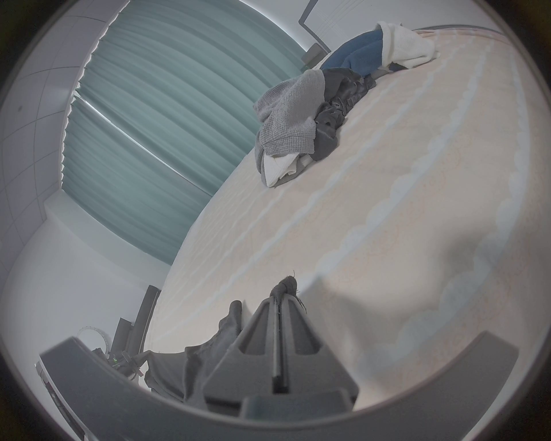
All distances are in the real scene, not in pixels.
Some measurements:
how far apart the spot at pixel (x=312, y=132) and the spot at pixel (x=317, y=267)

17.7 centimeters.

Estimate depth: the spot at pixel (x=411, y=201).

8.4 centimeters.

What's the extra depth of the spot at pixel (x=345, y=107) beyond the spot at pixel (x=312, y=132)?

4.0 centimeters.

